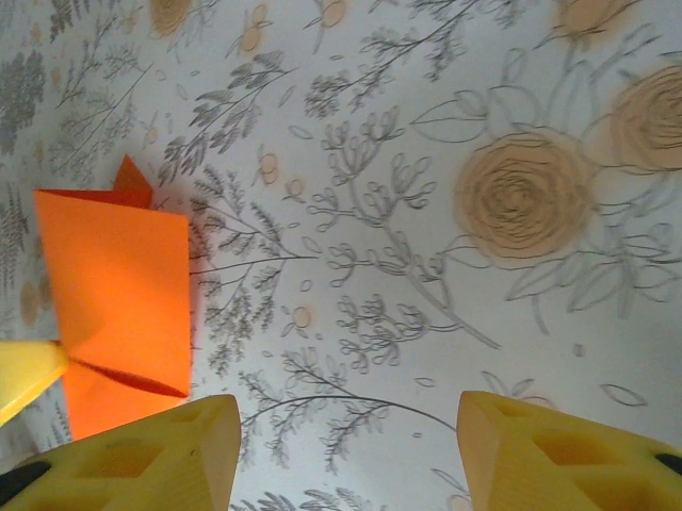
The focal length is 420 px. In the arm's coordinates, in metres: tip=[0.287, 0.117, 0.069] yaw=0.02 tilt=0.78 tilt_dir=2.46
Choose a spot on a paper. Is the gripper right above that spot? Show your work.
Paper: at (117, 256)
Spot straight below the gripper: (450, 364)
Gap right in the image ≈ -0.161 m
Gap up in the image ≈ 0.041 m
Image right, in the arm's axes = (cos(yaw), sin(yaw)) = (cos(0.02), sin(0.02)) = (1.000, 0.020)
Image up, in the arm's axes = (-sin(yaw), cos(yaw)) = (-0.020, 1.000)
Move = gap right × image right + gap up × image up = -0.161 × (1.000, 0.020) + 0.041 × (-0.020, 1.000) = (-0.162, 0.038) m
Target = tip + move = (0.287, 0.117) + (-0.162, 0.038) = (0.125, 0.155) m
Length of the move = √((-0.162)² + 0.038²) = 0.166 m
Lined up (within 0.02 m)? 0.166 ≥ 0.02, so no
